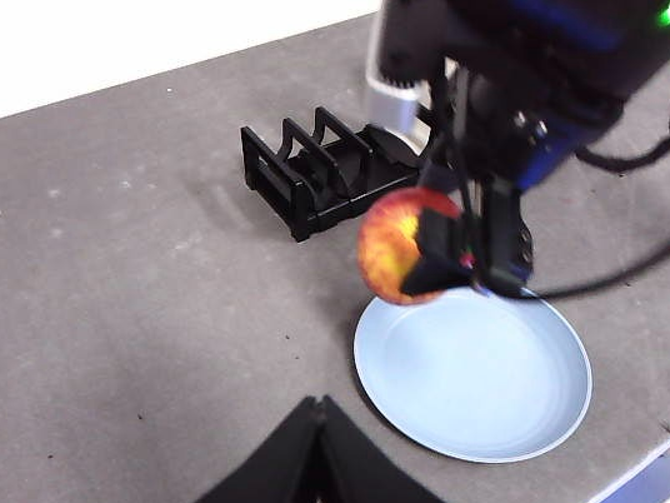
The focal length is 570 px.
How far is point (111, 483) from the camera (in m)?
0.44
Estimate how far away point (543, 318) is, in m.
0.52
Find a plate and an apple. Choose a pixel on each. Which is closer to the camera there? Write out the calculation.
Plate: at (480, 377), depth ≈ 49.1 cm
Apple: at (389, 254), depth ≈ 38.4 cm
Comparison: 38.4 < 49.1
Closer: apple
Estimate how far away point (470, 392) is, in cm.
48.2
